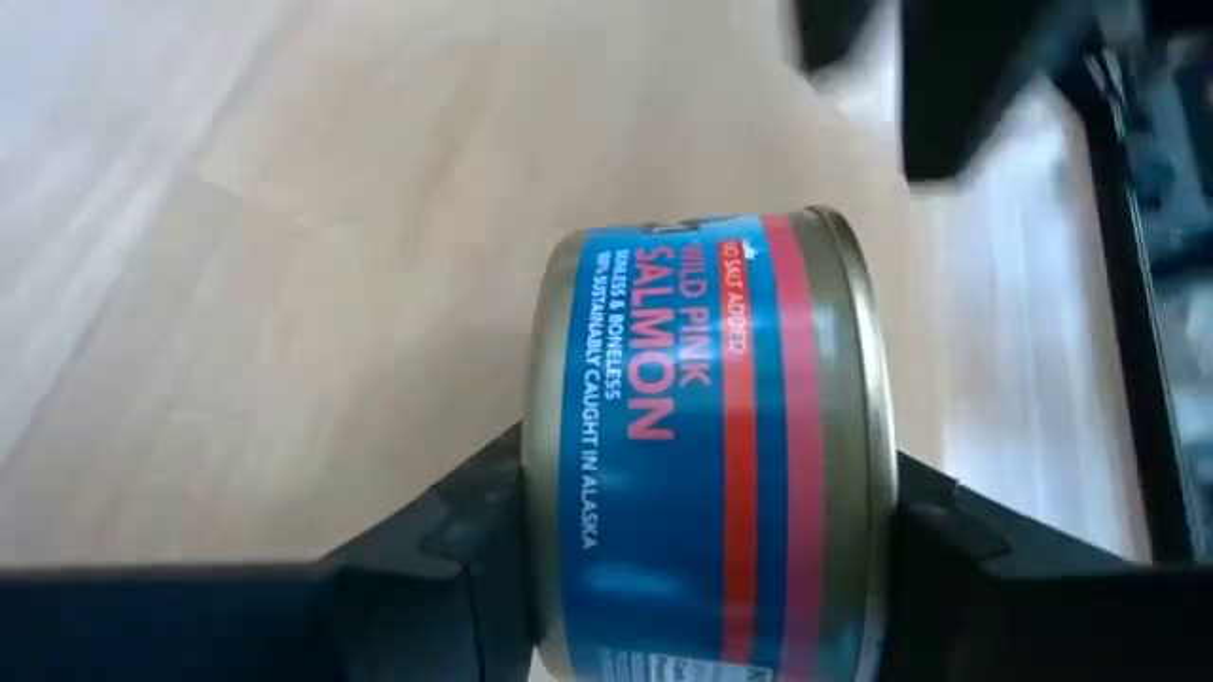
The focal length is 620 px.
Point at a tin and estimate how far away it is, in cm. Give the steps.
Pixel: (709, 461)
Edges: (526, 466), (890, 440)
Span in the image = sqrt((890 - 526)**2 + (466 - 440)**2) = 365 px
Real span ~ 4.5 cm
Depth = focal length * real span / span in the image = 620 * 4.5 / 365 = 7.6 cm
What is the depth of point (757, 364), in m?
0.077
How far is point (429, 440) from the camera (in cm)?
12.9
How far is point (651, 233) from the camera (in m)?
0.097
